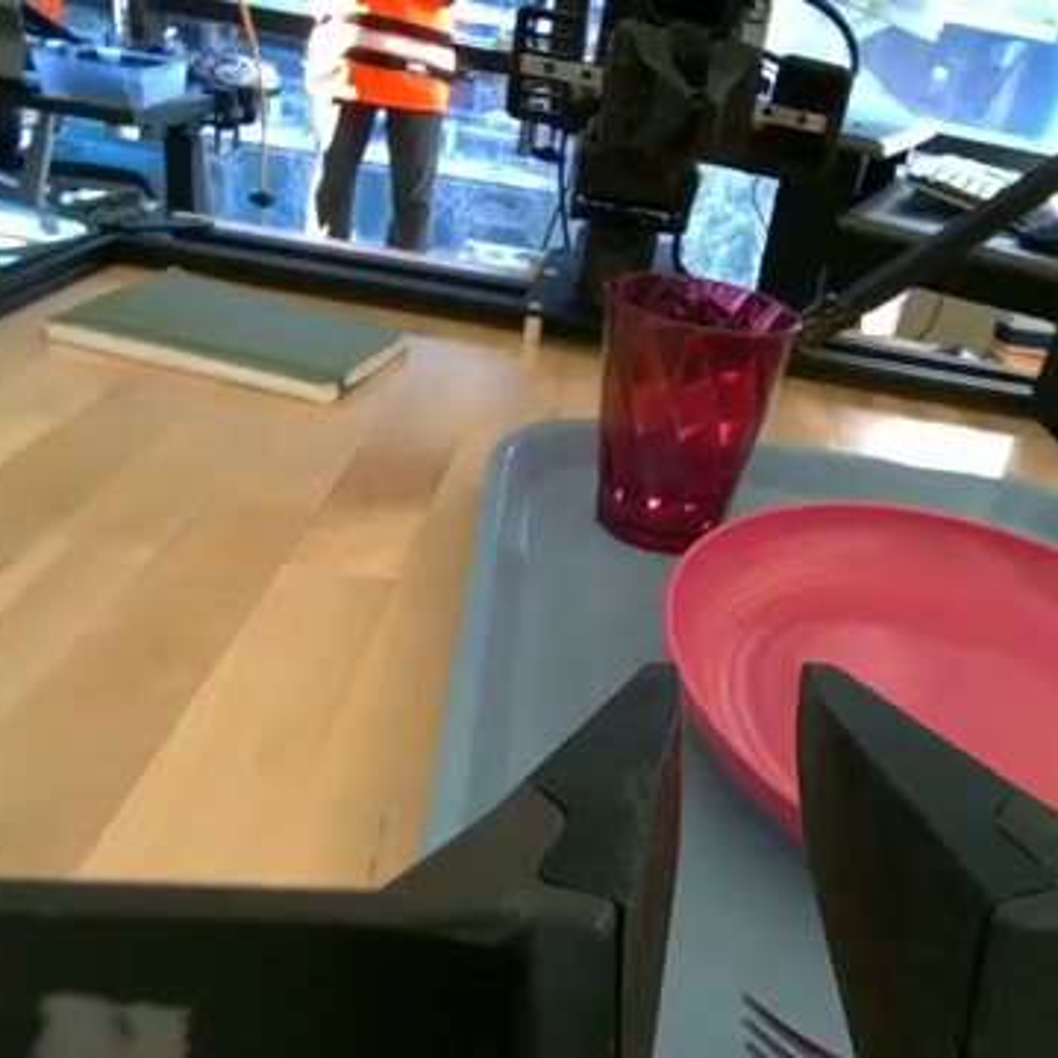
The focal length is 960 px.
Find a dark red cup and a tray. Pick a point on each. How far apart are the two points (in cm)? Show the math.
Dark red cup: pixel (700, 336), depth ≈ 40.2 cm
Tray: pixel (562, 627), depth ≈ 40.4 cm
Difference in the image plane ≈ 13.6 cm
Depth difference = 40.4 - 40.2 = 0.2 cm
Straight-line distance = √(difference in the image plane² + depth difference²) = √(13.6² + 0.2²) = 13.6 cm
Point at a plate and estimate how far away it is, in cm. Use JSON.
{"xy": [1033, 656], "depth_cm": 43.7}
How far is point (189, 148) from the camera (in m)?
2.05
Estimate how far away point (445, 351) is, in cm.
68.7
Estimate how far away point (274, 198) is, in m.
3.03
